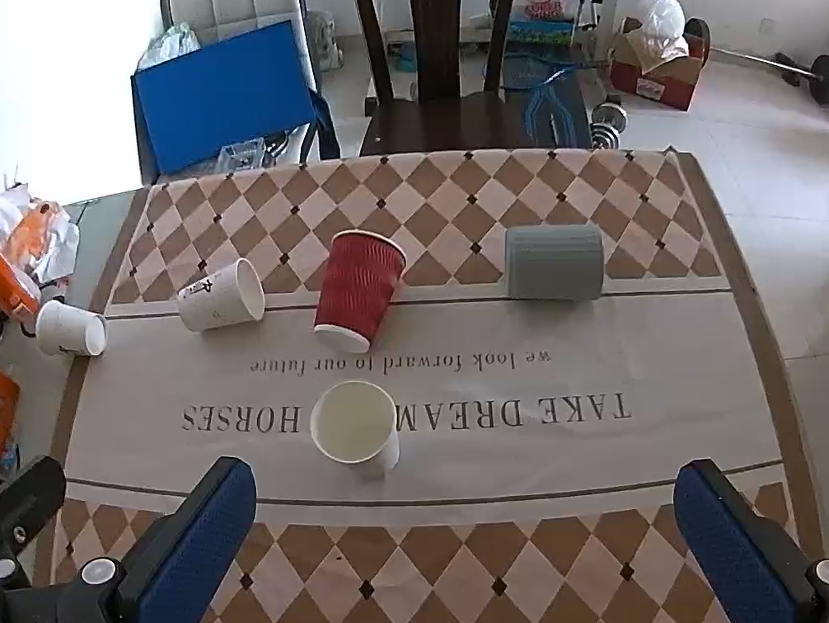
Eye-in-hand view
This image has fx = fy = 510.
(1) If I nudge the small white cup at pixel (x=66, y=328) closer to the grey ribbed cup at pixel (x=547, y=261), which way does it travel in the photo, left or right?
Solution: Right
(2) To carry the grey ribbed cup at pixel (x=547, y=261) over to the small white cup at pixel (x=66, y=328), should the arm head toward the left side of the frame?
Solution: Yes
